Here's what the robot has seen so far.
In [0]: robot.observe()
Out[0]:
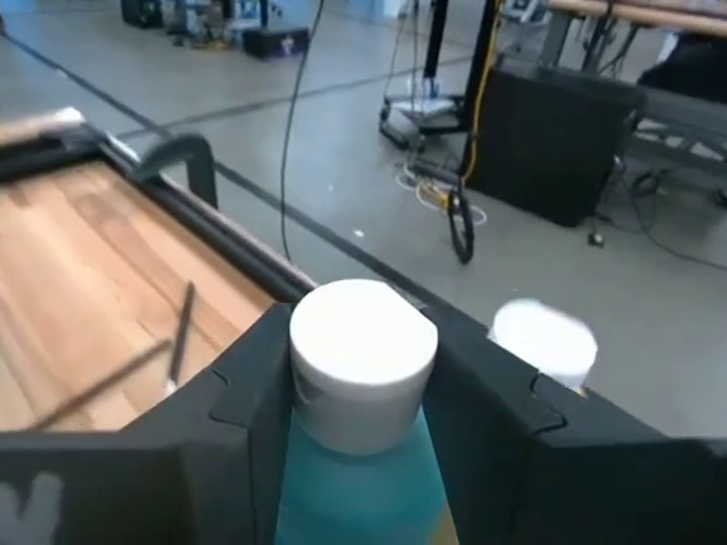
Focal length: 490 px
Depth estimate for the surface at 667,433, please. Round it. By my estimate, the surface at 667,433 is 5 feet from the camera.
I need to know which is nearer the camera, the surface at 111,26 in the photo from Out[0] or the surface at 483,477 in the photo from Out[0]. Depth-wise, of the surface at 111,26 in the photo from Out[0] and the surface at 483,477 in the photo from Out[0], the nearer is the surface at 483,477 in the photo from Out[0].
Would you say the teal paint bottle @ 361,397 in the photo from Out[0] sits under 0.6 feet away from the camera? yes
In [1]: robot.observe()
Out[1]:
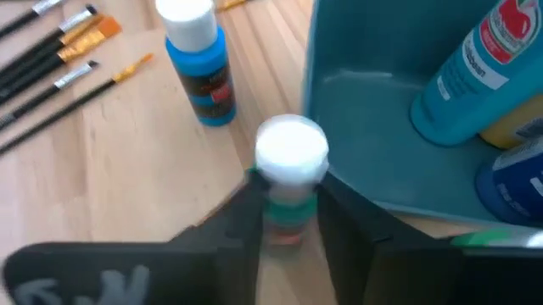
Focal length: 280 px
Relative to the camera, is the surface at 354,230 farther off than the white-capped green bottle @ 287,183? no
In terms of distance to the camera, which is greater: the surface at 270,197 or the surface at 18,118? Of the pair the surface at 270,197 and the surface at 18,118, the one farther out is the surface at 18,118.
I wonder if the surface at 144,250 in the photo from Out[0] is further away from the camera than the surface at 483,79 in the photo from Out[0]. no
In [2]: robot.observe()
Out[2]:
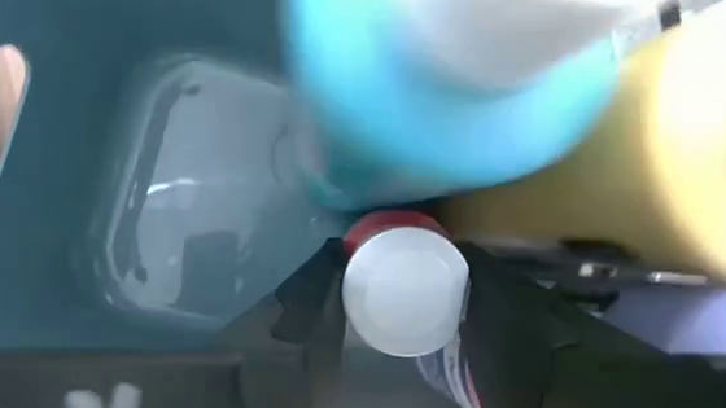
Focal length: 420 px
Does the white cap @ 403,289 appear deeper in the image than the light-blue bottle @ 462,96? yes
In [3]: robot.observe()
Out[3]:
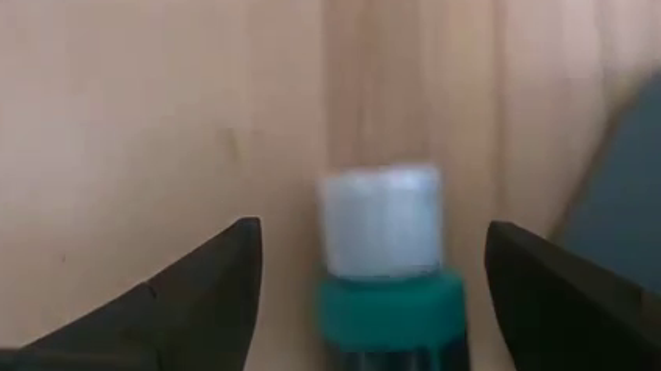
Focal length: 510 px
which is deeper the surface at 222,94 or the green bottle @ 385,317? Of the two, the surface at 222,94 and the green bottle @ 385,317, the farther is the surface at 222,94.
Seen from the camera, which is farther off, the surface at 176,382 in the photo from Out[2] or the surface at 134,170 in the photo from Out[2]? In terms of distance to the camera, between the surface at 176,382 in the photo from Out[2] and the surface at 134,170 in the photo from Out[2] the larger belongs to the surface at 134,170 in the photo from Out[2].
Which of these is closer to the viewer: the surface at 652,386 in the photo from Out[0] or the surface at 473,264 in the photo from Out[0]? Looking at the surface at 652,386 in the photo from Out[0] and the surface at 473,264 in the photo from Out[0], the camera sits closer to the surface at 652,386 in the photo from Out[0].
